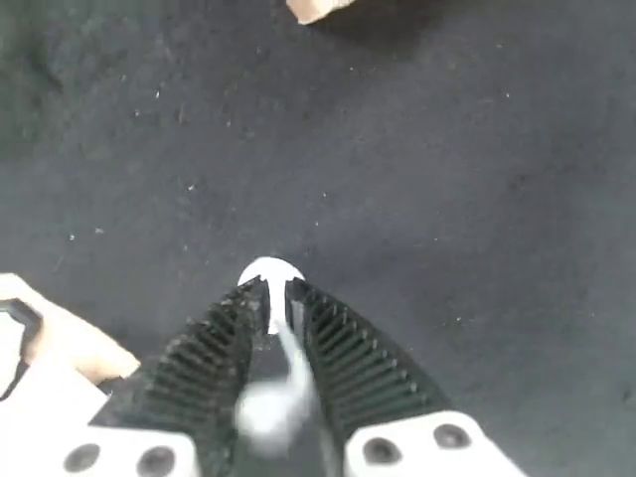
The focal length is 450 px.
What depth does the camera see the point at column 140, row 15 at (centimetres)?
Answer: 14.8 cm
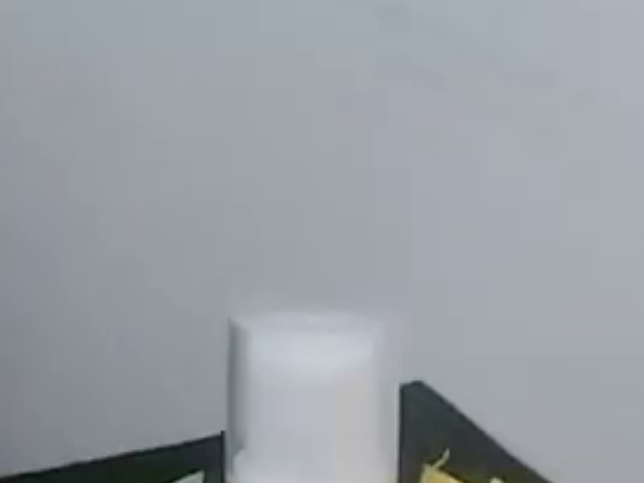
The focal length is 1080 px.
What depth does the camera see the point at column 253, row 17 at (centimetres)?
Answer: 92.0 cm
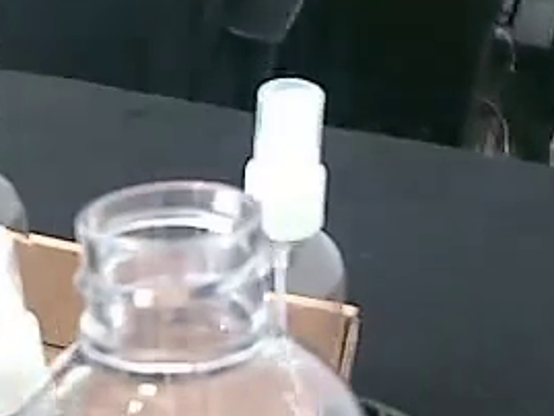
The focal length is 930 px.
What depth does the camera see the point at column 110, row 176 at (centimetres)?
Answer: 41.7 cm
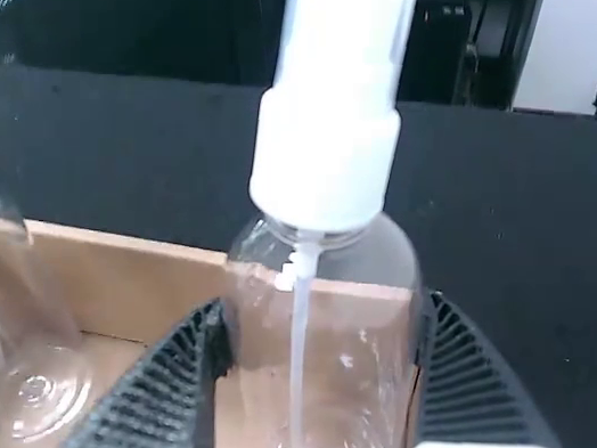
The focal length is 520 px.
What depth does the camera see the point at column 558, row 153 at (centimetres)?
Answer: 26.5 cm
